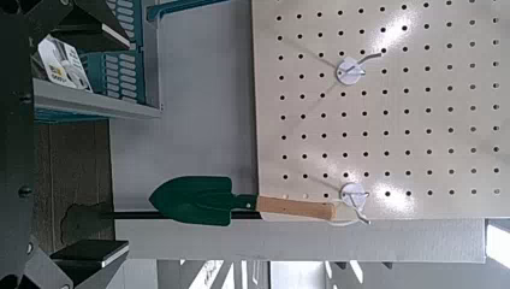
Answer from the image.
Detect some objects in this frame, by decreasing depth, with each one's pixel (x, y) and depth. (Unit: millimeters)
white hook: [354, 195], 371 mm
white hook: [350, 71], 366 mm
white pegboard: [407, 101], 363 mm
green garden trowel: [199, 200], 322 mm
teal plastic basket: [119, 75], 319 mm

